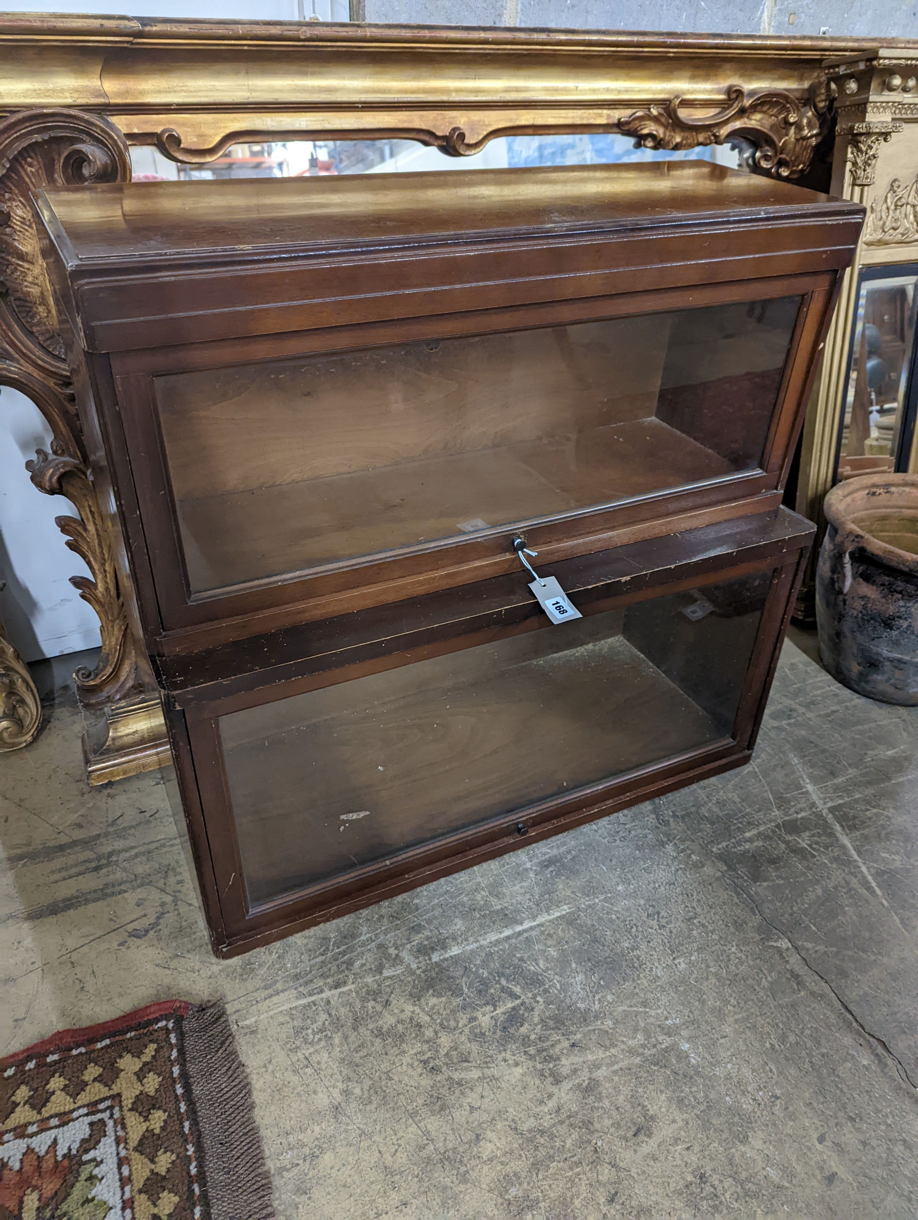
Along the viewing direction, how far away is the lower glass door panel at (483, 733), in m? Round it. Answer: I'd estimate 1.54 m.
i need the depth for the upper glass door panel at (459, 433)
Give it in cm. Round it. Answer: 139 cm or so.
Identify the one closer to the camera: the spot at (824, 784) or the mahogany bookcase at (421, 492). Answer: the mahogany bookcase at (421, 492)
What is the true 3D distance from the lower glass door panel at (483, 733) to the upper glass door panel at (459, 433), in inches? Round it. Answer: Looks like 16 in.
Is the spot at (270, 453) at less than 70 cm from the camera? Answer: no
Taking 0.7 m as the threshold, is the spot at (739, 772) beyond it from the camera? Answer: yes
